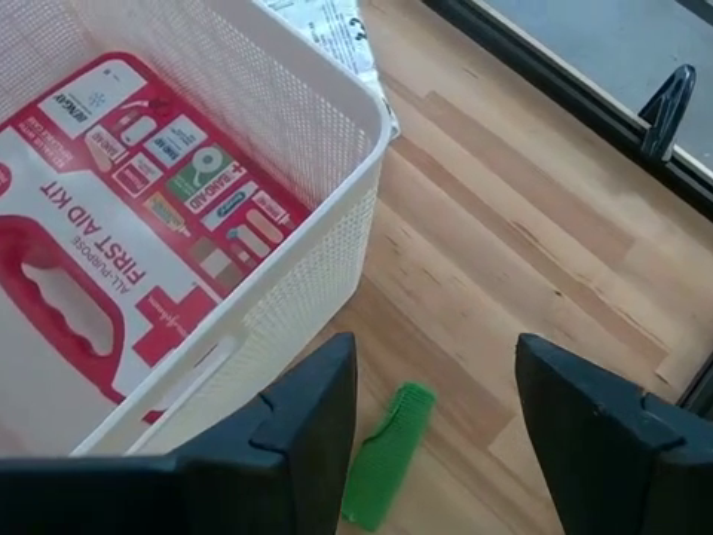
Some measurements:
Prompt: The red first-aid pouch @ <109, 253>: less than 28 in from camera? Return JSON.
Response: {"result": true}

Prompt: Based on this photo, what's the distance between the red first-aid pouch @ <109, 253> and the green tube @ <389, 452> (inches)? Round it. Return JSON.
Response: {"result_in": 9}

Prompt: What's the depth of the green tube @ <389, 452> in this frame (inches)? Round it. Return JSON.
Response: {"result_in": 13}

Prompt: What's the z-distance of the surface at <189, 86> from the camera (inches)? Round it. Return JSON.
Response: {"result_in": 13}

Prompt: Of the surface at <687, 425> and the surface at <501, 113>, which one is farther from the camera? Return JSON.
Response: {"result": "surface at <501, 113>"}

